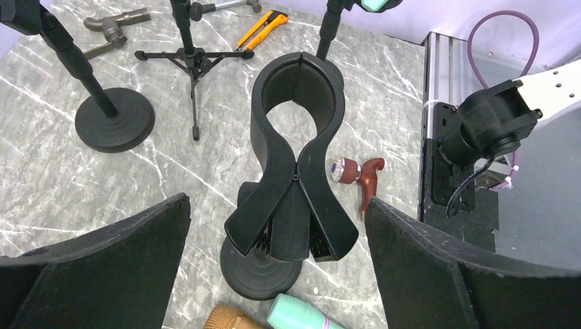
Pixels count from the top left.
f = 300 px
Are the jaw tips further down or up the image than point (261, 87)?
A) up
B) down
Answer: B)
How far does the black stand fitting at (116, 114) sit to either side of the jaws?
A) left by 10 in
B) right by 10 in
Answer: A)
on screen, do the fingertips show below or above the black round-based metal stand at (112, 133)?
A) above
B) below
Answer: B)
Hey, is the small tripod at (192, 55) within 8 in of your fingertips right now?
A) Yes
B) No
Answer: B)
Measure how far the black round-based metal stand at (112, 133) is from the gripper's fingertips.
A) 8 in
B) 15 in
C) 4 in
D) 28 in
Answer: B)
